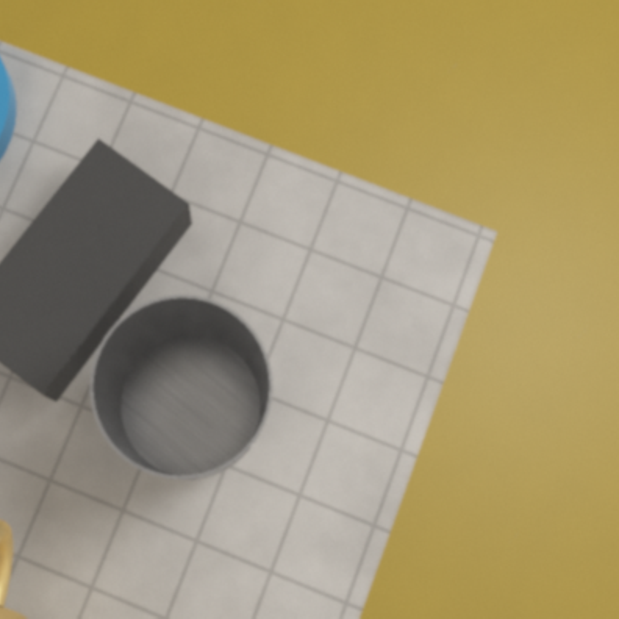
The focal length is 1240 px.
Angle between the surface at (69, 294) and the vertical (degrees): 90
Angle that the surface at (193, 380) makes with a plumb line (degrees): 90
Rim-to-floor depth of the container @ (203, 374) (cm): 12.9
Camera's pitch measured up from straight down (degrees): 9
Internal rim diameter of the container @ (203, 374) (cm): 7.5
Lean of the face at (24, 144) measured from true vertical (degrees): 90
